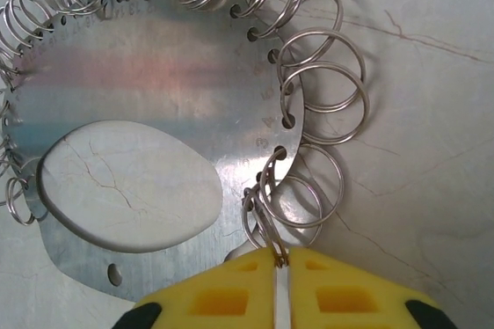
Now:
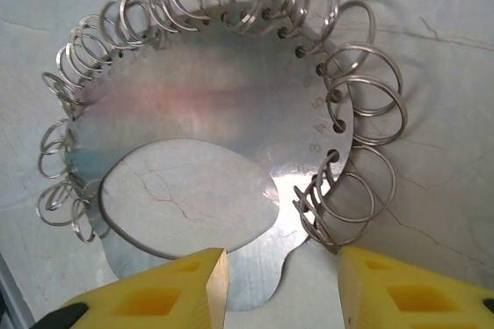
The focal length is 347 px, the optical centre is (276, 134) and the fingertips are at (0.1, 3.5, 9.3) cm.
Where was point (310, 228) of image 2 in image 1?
[253, 228]
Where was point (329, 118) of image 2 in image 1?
[279, 111]
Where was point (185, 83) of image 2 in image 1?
[131, 59]
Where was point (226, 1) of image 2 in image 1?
out of view
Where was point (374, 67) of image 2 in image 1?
[337, 57]
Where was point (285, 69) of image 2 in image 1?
[235, 53]
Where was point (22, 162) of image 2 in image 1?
out of view
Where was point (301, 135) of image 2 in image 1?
[248, 128]
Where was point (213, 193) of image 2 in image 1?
[158, 182]
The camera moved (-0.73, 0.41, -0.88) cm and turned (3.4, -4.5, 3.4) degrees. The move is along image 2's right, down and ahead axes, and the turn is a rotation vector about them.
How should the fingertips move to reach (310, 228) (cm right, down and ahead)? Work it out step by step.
Match in image 1: (253, 228)
Lens distortion: small
With the camera's turn undone = (253, 228) rotated by (-3.4, 4.5, -3.4) degrees = (286, 251)
Shift in x = 286 − 310 = -24 px
Pixels from centre = 286 − 276 = 10 px
Depth = (focal length × move right − pixels from centre × move ahead) ÷ shift = (347 × (-0.73) − 10 × (-0.88)) ÷ (-24) = (-253.31 − (-8.8)) ÷ (-24) = -244.51 ÷ (-24) = 10.2 cm
Right of the camera = (x − centre x) × depth ÷ focal length = (310 − 276) × 10.2 ÷ 347 = 1.0 cm
Down from the camera = (y − centre y) × depth ÷ focal length = (228 − 134) × 10.2 ÷ 347 = 2.8 cm
From the fingertips = (right, down, depth) − fingertips = (1.0, 2.8, 10.2) − (0.1, 3.5, 9.3) = (0.9, -0.7, 0.9) cm
If I closed now, would that point be between the fingertips? maybe
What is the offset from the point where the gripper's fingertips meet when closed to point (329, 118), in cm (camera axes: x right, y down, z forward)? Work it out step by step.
Match in image 1: (279, 111)
Lens distortion: small
With the camera's turn undone = (279, 111) rotated by (-3.4, 4.5, -3.4) degrees = (306, 131)
Shift in x = 306 − 329 = -23 px
Pixels from centre = 306 − 276 = 30 px
Depth = (focal length × move right − pixels from centre × move ahead) ÷ shift = (347 × (-0.73) − 30 × (-0.88)) ÷ (-23) = (-253.31 − (-26.4)) ÷ (-23) = -226.91 ÷ (-23) = 9.9 cm
Right of the camera = (x − centre x) × depth ÷ focal length = (329 − 276) × 9.9 ÷ 347 = 1.5 cm
Down from the camera = (y − centre y) × depth ÷ focal length = (118 − 134) × 9.9 ÷ 347 = -0.5 cm
From the fingertips = (right, down, depth) − fingertips = (1.5, -0.5, 9.9) − (0.1, 3.5, 9.3) = (1.4, -4.0, 0.6) cm
If I closed now, would that point be between the fingertips? no
